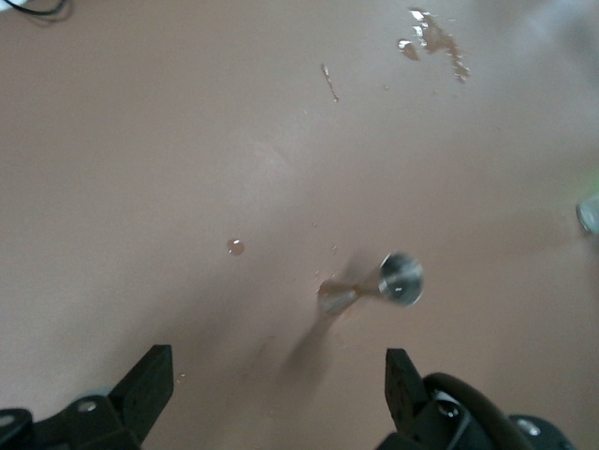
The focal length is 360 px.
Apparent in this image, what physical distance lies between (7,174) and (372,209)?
390 millimetres

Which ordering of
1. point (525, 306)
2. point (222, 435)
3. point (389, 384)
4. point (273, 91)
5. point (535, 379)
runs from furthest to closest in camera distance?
point (525, 306) → point (535, 379) → point (273, 91) → point (222, 435) → point (389, 384)

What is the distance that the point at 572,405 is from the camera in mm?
547

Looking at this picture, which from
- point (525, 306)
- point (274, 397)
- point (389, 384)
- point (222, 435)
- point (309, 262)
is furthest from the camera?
point (525, 306)

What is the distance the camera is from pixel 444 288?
0.501 m

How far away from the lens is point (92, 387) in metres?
0.292

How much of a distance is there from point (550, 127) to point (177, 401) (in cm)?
90.0

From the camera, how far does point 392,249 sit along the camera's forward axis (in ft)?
1.571

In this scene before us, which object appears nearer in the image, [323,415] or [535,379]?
[323,415]

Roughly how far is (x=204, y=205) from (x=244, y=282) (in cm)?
9.1

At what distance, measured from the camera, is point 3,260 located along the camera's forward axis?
0.291 meters

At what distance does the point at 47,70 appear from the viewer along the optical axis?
0.349m

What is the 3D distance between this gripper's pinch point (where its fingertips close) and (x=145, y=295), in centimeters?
21.2

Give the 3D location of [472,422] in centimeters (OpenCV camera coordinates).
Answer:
(4.8, 5.5, 10.2)

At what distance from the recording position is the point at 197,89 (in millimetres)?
419

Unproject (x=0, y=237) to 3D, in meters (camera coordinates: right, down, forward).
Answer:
(-0.247, 0.007, 0.294)

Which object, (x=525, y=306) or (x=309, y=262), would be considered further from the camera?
(x=525, y=306)

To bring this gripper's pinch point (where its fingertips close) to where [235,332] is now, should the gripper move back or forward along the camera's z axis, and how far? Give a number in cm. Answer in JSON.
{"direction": "forward", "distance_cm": 19.2}

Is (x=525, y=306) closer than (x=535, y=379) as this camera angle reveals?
No

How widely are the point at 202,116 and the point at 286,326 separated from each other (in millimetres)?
252

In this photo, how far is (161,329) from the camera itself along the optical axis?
0.327 metres

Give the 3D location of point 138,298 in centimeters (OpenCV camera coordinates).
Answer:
(-14.9, 6.3, 32.6)

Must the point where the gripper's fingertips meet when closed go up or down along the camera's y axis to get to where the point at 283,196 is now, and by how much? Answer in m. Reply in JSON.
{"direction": "up", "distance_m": 0.100}

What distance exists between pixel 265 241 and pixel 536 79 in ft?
2.684

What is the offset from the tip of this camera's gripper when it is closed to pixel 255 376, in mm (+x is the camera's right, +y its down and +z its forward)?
(-35, 81, 188)

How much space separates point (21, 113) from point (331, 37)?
0.423m

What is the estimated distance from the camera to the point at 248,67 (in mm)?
463
